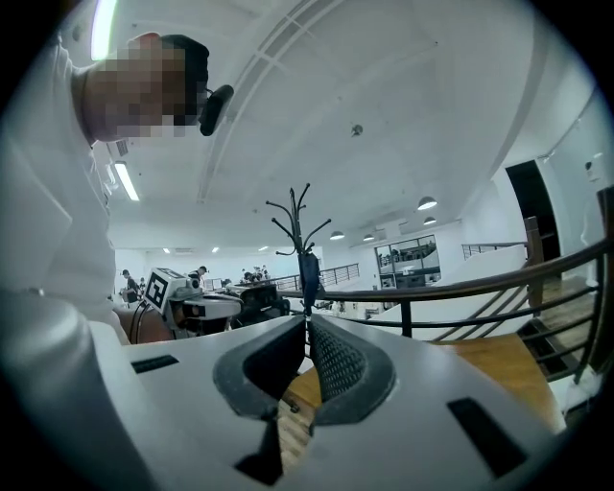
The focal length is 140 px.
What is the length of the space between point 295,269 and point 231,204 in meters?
3.49

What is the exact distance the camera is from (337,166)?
10.576 ft

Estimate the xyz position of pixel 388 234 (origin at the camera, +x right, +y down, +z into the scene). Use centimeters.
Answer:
(378.5, -50.4, 620.6)

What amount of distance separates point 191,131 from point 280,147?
164.3 cm

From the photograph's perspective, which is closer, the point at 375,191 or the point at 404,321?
the point at 404,321

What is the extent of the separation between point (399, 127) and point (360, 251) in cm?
596.4

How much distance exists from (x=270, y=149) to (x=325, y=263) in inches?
216.67

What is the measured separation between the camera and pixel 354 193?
434.8cm

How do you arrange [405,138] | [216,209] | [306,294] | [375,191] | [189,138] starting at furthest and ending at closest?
[375,191] → [216,209] → [405,138] → [189,138] → [306,294]

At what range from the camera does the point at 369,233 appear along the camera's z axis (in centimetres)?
687.3

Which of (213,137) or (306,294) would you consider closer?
(306,294)

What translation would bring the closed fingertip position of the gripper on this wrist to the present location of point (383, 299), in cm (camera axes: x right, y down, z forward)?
(51.0, 30.4, 74.7)

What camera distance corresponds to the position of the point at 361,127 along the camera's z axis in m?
1.53

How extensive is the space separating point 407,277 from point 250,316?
7691 mm

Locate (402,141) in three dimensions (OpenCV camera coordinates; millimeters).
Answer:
(2110, -2287, 2441)

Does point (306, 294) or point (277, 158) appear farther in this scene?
point (277, 158)

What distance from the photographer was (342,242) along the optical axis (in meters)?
7.26

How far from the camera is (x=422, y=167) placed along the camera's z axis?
311.2 centimetres

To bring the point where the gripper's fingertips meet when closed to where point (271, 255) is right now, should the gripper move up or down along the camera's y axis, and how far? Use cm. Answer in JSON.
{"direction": "down", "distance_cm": 36.7}

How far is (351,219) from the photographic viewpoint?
20.016 ft

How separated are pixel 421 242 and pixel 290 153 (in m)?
6.79

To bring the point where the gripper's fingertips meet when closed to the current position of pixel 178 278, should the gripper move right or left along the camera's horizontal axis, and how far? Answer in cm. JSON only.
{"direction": "left", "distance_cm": 24.9}

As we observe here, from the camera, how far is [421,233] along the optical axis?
5779 millimetres

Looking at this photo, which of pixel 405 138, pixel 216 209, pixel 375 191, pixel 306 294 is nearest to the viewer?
pixel 306 294

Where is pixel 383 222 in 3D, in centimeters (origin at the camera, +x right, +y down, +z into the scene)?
(359.3, -109.3, 628.4)

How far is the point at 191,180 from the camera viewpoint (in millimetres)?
2582

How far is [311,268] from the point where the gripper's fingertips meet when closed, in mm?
633
